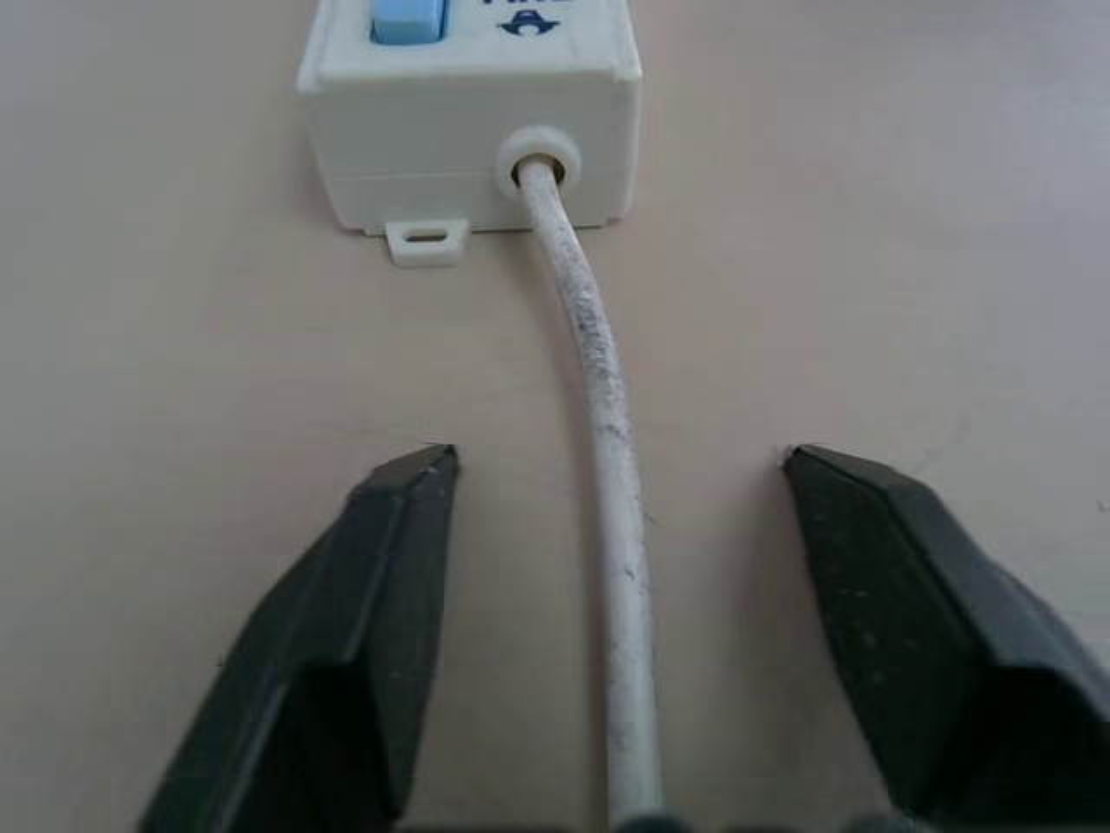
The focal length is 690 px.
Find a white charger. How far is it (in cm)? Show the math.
Location: (425, 94)
Edge pixels: (311, 132), (637, 132)
Span in pixels = 637 − 311 = 326 px
True span ≈ 5.3 cm
Distance from the camera = focal length × true span ÷ span in pixels = 690 × 5.3 ÷ 326 = 11.2 cm
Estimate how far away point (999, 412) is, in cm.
10.8
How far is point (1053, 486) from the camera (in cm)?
10.1
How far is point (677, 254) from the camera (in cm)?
12.4
